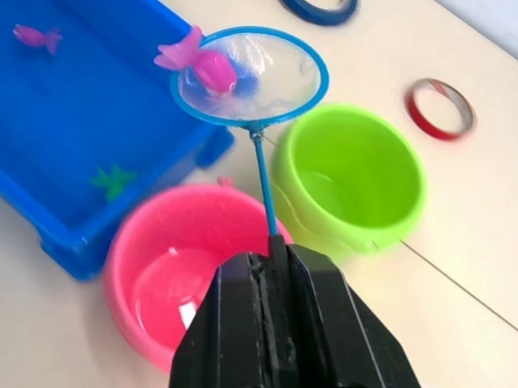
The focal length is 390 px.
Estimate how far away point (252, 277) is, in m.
0.08
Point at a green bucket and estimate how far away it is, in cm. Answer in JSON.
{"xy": [348, 181], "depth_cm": 33.0}
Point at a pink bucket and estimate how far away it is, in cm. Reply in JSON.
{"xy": [171, 243], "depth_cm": 27.4}
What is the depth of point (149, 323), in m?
0.27
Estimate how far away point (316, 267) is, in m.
0.07
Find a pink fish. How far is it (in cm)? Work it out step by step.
Location: (216, 73)
Edges: (174, 44), (236, 74)
Apparent span = sqrt((236 - 174)^2 + (74 - 44)^2) = 69 px
Real span: about 3.6 cm
Depth = focal length * real span / apparent span = 390 * 3.6 / 69 = 20.3 cm
